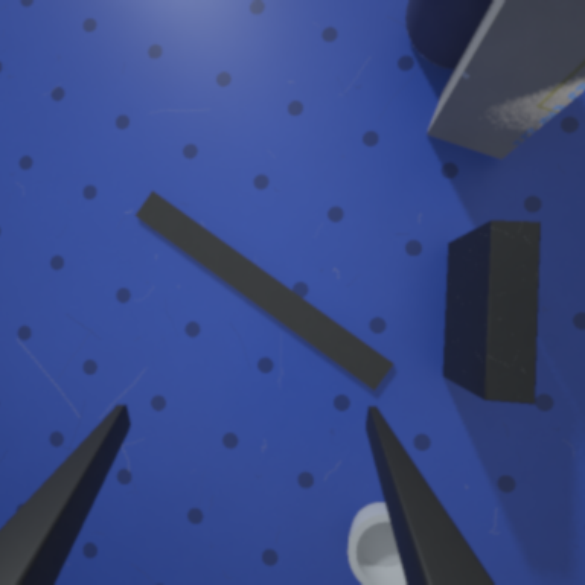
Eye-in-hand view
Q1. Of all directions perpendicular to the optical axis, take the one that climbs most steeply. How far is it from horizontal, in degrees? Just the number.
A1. 6

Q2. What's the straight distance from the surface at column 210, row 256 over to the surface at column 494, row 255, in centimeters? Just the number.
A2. 15.1

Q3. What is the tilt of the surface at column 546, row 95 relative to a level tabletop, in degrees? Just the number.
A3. 90

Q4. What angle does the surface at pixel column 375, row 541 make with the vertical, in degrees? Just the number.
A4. 90

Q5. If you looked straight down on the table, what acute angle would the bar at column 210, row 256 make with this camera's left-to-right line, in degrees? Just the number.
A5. 36

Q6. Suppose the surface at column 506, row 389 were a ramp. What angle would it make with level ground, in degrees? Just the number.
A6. 0

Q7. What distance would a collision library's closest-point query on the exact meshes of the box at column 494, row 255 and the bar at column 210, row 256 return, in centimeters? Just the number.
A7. 2.8

